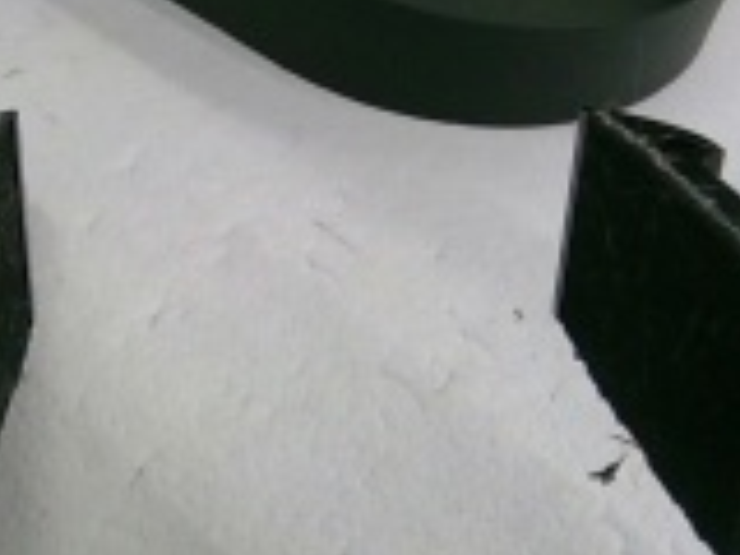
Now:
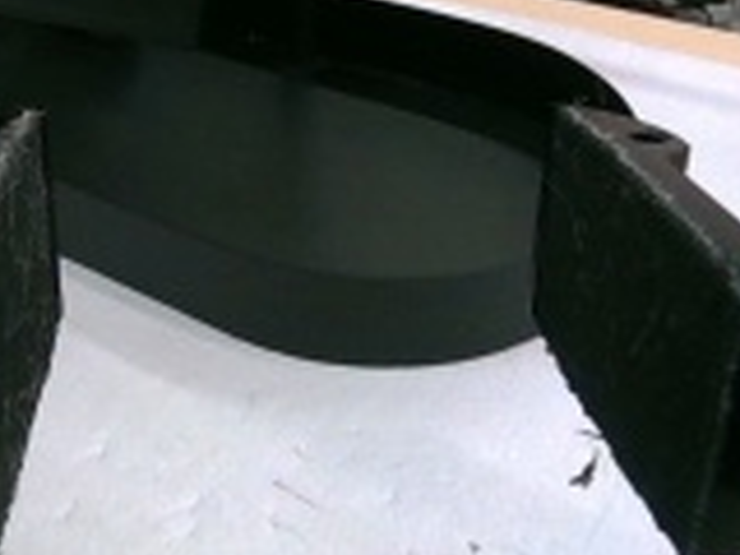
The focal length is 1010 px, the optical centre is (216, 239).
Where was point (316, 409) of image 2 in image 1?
[365, 154]
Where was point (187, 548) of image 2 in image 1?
[216, 275]
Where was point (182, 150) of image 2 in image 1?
out of view
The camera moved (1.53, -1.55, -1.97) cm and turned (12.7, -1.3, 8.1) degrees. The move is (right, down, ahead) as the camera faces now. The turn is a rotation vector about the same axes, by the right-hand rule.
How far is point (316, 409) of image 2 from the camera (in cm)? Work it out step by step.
In image 1: (365, 154)
Lens distortion: small
With the camera's turn undone = (365, 154) rotated by (-12.7, 1.3, -8.1) degrees = (391, 356)
Disparity in x = 391 - 316 = 75 px
Pixels from centre = 391 - 216 = 175 px
Depth = (focal length * move right - pixels from centre * move ahead) / disparity = (1010 * 1.53 - 175 * (-1.97)) / 75 = (1545.3 - (-344.75)) / 75 = 1890.05 / 75 = 25.2 cm
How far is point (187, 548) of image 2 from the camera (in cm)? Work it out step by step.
In image 1: (216, 275)
Lens distortion: small
With the camera's turn undone = (216, 275) rotated by (-12.7, 1.3, -8.1) degrees = (261, 502)
Disparity in x = 261 - 187 = 74 px
Pixels from centre = 261 - 216 = 45 px
Depth = (focal length * move right - pixels from centre * move ahead) / disparity = (1010 * 1.53 - 45 * (-1.97)) / 74 = (1545.3 - (-88.65)) / 74 = 1633.95 / 74 = 22.1 cm
